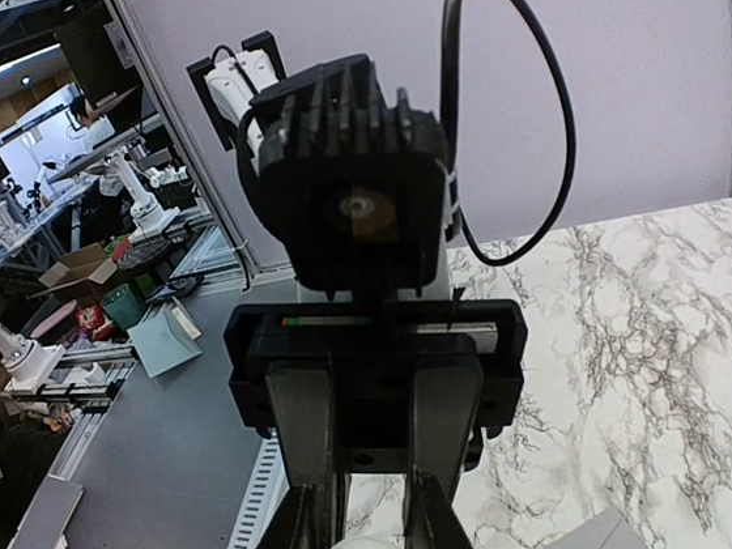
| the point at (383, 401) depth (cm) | 14.6 |
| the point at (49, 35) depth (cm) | 355.7 |
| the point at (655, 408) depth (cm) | 42.2 |
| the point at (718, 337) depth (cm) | 45.3 |
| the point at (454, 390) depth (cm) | 12.1 |
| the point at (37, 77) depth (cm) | 354.2 |
